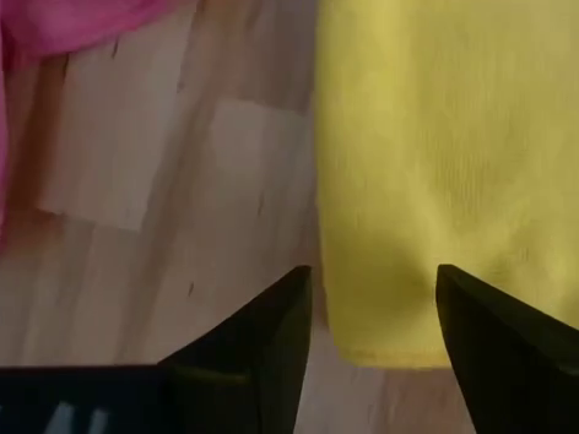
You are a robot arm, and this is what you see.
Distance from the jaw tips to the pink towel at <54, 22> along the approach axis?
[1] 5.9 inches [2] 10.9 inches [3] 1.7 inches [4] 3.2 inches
[3] 1.7 inches
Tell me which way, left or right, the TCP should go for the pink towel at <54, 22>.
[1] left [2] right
[1] left
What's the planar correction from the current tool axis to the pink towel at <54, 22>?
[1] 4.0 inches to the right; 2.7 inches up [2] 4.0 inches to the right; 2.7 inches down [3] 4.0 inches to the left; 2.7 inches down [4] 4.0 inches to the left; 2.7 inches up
[4] 4.0 inches to the left; 2.7 inches up
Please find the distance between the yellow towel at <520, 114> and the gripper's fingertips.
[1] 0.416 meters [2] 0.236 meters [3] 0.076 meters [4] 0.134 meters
[3] 0.076 meters
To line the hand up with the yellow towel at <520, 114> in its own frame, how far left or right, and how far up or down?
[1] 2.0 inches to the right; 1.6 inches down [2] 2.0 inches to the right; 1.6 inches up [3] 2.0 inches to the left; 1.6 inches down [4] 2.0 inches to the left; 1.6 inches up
[2] 2.0 inches to the right; 1.6 inches up
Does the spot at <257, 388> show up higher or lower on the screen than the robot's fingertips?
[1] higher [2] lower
[2] lower
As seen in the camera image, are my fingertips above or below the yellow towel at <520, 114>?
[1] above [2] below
[2] below
